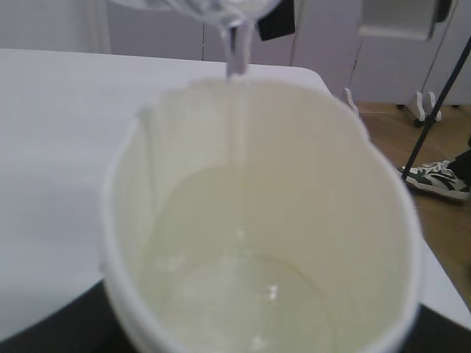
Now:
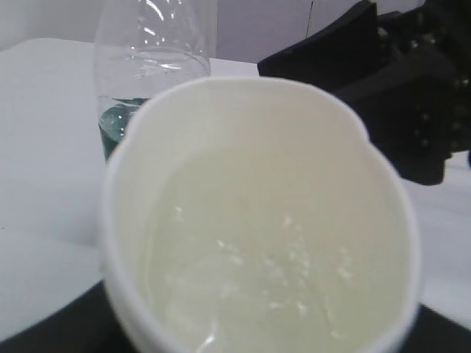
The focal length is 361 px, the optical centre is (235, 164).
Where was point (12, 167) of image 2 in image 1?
out of view
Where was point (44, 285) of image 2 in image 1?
out of view
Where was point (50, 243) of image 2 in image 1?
out of view
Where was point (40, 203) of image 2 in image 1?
out of view
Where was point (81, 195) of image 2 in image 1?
out of view
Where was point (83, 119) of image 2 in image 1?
out of view
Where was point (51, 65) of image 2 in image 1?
out of view
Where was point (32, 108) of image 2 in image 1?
out of view
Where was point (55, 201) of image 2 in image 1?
out of view
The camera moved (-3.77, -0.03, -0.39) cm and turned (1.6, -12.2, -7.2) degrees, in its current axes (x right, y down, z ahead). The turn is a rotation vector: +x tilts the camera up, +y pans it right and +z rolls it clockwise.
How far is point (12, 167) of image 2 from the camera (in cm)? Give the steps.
Match in image 1: out of view, so can't triangulate
Depth ≈ 28.0 cm
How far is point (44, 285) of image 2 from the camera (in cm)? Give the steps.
Match in image 1: out of view, so can't triangulate
Depth ≈ 19.8 cm
